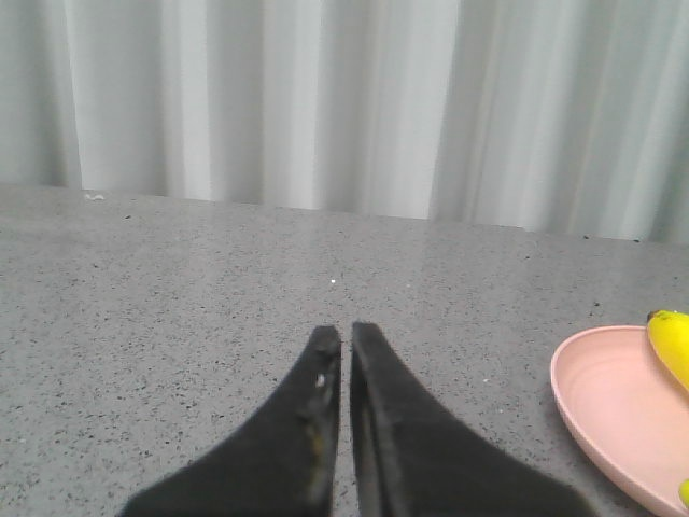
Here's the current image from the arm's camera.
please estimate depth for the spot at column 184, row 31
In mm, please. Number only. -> 645
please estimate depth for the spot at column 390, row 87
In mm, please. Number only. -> 659
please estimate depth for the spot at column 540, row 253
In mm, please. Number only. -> 627
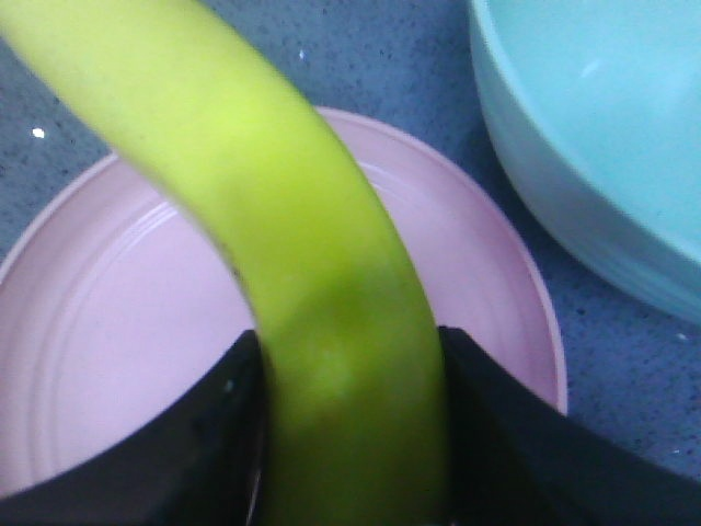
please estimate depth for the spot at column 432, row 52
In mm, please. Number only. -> 251
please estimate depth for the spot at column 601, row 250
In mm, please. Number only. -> 142
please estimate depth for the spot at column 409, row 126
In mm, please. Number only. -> 236
